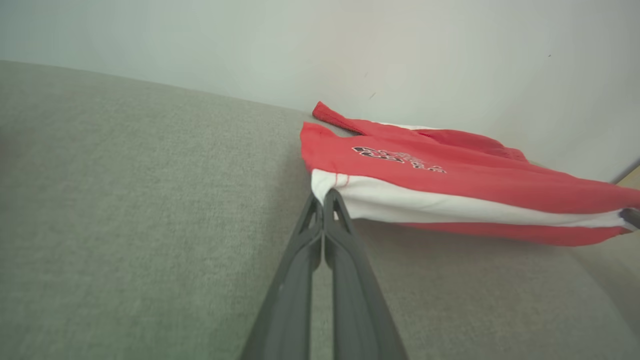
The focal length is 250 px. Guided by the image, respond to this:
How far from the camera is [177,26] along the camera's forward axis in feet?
1.190

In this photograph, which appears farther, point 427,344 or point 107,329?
point 427,344

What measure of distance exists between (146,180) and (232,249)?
0.076 meters

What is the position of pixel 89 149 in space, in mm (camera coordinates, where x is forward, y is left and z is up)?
(158, 159, 29)

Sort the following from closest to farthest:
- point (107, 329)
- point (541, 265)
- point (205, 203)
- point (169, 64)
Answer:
point (107, 329), point (205, 203), point (541, 265), point (169, 64)

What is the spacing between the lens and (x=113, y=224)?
125 mm

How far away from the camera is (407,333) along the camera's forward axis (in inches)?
5.18

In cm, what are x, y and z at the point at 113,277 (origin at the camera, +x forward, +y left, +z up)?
(10.8, 9.7, -4.0)

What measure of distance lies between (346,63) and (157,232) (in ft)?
1.447

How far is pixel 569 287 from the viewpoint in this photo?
207 millimetres

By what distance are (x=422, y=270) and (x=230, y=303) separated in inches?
4.94

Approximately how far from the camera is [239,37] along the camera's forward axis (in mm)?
390

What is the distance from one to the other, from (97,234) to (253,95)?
394 mm

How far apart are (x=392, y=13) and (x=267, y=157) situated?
15.40 inches

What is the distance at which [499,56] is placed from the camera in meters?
0.505

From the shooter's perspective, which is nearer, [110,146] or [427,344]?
[427,344]

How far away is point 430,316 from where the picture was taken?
143 mm

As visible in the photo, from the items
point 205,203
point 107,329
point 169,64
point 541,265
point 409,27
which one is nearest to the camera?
point 107,329

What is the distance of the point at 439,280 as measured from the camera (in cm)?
16.5

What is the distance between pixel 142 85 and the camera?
0.821 feet

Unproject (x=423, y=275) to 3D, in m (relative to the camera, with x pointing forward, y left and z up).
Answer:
(0.164, -0.070, -0.058)

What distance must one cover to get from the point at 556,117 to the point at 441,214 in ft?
2.732
